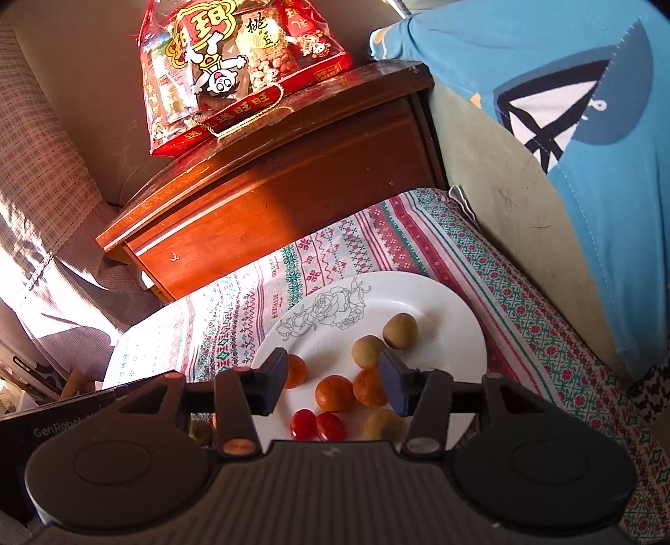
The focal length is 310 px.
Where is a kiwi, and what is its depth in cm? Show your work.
Pixel: (401, 330)
Endpoints: (389, 320), (413, 344)
Size in the image = sqrt((413 - 389)^2 + (344 - 320)^2) = 34 px
Physical size ≈ 2.7 cm
Distance from the camera = focal length * physical size / size in the image = 310 * 2.7 / 34 = 24.6 cm
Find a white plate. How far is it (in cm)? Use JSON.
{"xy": [319, 330], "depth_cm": 29.8}
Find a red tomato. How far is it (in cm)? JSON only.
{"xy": [331, 428], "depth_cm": 20.3}
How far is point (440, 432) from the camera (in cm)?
6.1
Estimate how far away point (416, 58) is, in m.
0.281
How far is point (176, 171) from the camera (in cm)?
37.2
